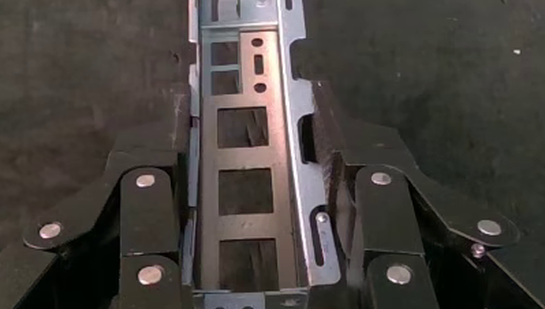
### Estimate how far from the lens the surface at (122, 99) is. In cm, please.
19.8 cm.

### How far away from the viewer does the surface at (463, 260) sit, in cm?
Approximately 11.2 cm.

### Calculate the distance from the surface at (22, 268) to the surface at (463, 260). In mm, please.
It's about 76 mm.

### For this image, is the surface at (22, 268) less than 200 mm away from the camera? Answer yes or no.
yes

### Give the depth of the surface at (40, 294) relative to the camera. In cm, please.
I'd estimate 9.4 cm.

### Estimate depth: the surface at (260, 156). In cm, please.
The depth is 15.7 cm.

